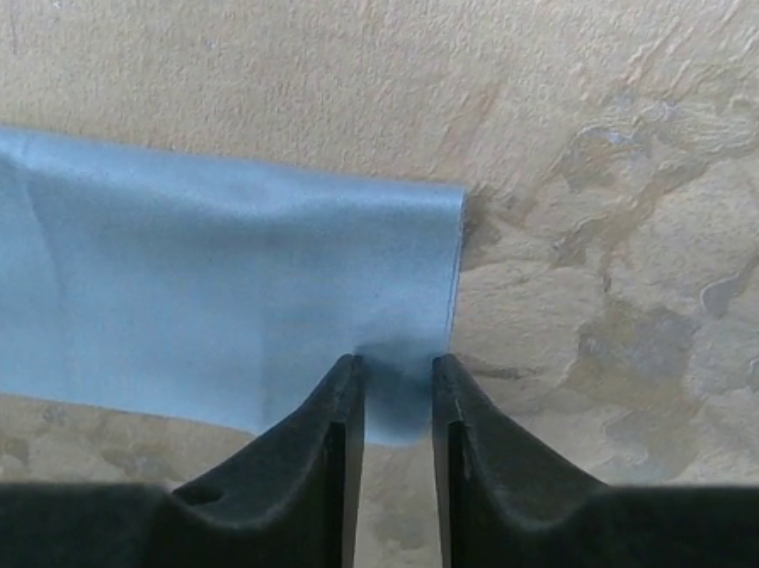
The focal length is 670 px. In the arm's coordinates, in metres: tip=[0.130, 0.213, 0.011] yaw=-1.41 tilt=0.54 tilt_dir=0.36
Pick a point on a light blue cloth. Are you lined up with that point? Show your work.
Light blue cloth: at (125, 278)
Where the gripper would land: (398, 367)
Error right in the picture ≈ -0.061 m
Error up in the picture ≈ 0.020 m
Picture right, in the arm's axes = (cos(yaw), sin(yaw)) = (cos(-1.41), sin(-1.41)) = (0.160, -0.987)
Picture up, in the arm's axes = (-sin(yaw), cos(yaw)) = (0.987, 0.160)
Move = error right · picture right + error up · picture up = -0.061 · (0.160, -0.987) + 0.020 · (0.987, 0.160) = (0.010, 0.063) m
New position = tip + move = (0.130, 0.213) + (0.010, 0.063) = (0.140, 0.276) m
Length of the move = √(0.010² + 0.063²) = 0.064 m
Lined up (within 0.02 m)? 0.064 ≥ 0.02, so no
